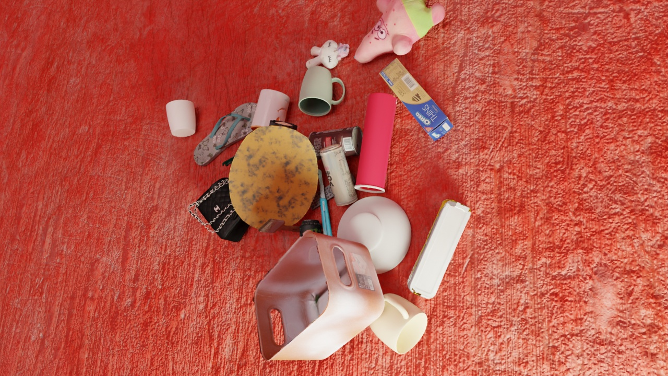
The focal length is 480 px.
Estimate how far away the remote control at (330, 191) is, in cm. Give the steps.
Opposite edges: (311, 203), (352, 203)
Actual size across the view ≈ 9.9 cm
Size in the image = 352 - 311 = 41 px
Distance = focal length * actual size / size in the image = 480 * 9.9 / 41 = 115.9 cm
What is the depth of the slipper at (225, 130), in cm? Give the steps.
Opposite edges: (193, 156), (254, 111)
Actual size across the view ≈ 21.3 cm
Size in the image = sqrt((254 - 193)^2 + (156 - 111)^2) = 76 px
Distance = focal length * actual size / size in the image = 480 * 21.3 / 76 = 134.5 cm
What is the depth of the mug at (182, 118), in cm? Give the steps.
Opposite edges: (180, 99), (180, 137)
Actual size across the view ≈ 11.3 cm
Size in the image = 137 - 99 = 38 px
Distance = focal length * actual size / size in the image = 480 * 11.3 / 38 = 142.7 cm
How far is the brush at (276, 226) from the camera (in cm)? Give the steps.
Opposite edges: (258, 229), (299, 229)
Actual size across the view ≈ 9.6 cm
Size in the image = 299 - 258 = 41 px
Distance = focal length * actual size / size in the image = 480 * 9.6 / 41 = 112.4 cm
